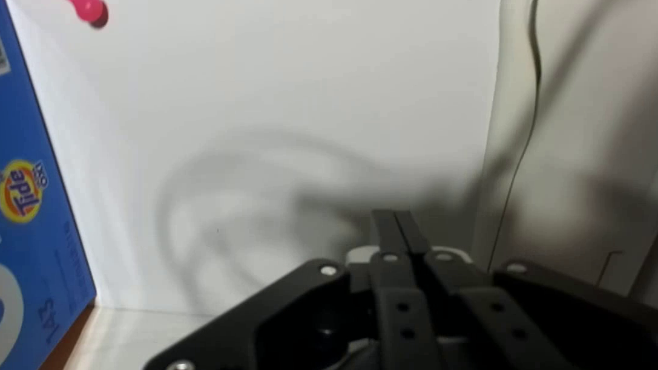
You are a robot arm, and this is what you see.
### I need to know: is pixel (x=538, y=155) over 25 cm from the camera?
yes

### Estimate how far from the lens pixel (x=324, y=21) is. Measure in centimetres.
29.9 cm

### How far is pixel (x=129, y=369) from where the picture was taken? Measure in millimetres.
397 mm

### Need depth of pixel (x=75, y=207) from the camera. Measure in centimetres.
38.1 cm

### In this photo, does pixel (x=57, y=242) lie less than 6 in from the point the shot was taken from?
no

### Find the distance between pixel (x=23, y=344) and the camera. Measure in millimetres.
326 mm

